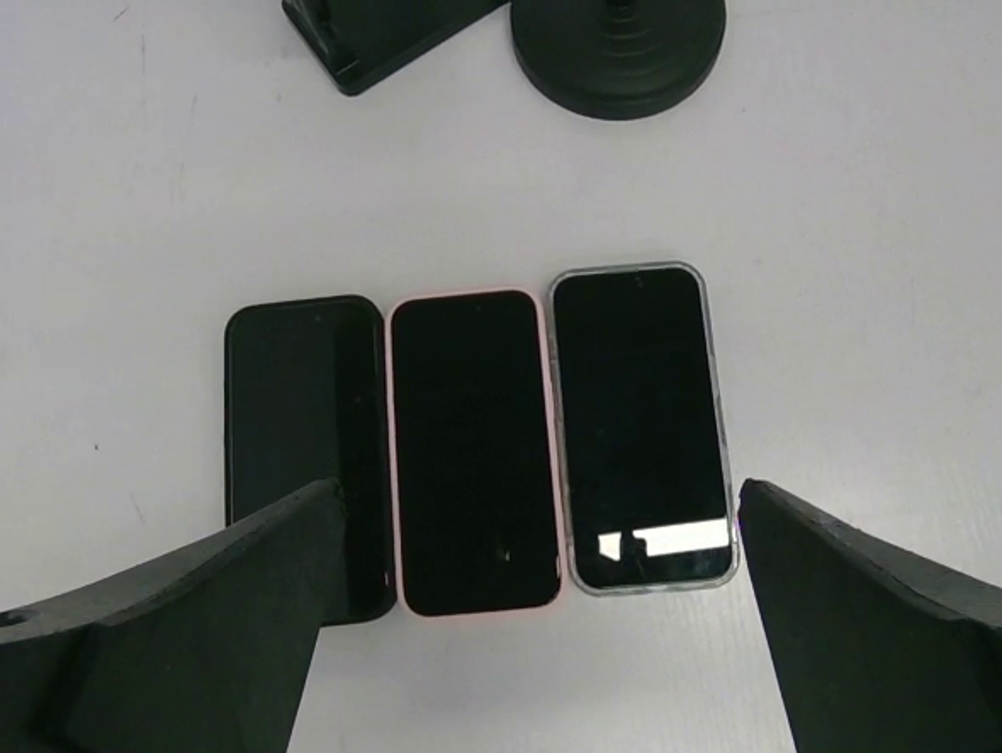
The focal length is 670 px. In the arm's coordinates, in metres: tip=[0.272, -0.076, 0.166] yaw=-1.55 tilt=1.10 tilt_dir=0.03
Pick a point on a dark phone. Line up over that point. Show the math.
Dark phone: pixel (303, 357)
Spot straight below the gripper: (552, 529)
Offset right in the image ≈ -0.118 m
Offset up in the image ≈ 0.080 m
Image right, in the arm's axes = (cos(yaw), sin(yaw)) = (cos(-1.55), sin(-1.55)) = (0.021, -1.000)
Image up, in the arm's axes = (-sin(yaw), cos(yaw)) = (1.000, 0.021)
Move = offset right · image right + offset up · image up = -0.118 · (0.021, -1.000) + 0.080 · (1.000, 0.021) = (0.078, 0.120) m
Target = tip + move = (0.272, -0.076) + (0.078, 0.120) = (0.350, 0.044) m
Length of the move = √(0.078² + 0.120²) = 0.143 m
Lined up before moving (within 0.02 m)? 0.143 ≥ 0.02, so no
